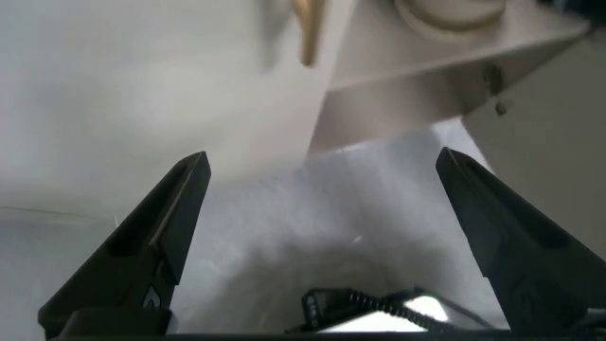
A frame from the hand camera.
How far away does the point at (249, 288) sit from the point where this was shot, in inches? Approximately 26.8 inches
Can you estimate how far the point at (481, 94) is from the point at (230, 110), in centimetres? Approximately 52.8 centimetres
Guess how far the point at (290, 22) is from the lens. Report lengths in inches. Approximately 8.1 inches
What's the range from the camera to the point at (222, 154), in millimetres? Approximately 420 millimetres
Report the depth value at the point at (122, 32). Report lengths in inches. Approximately 6.5 inches
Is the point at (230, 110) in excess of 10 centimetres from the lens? Yes
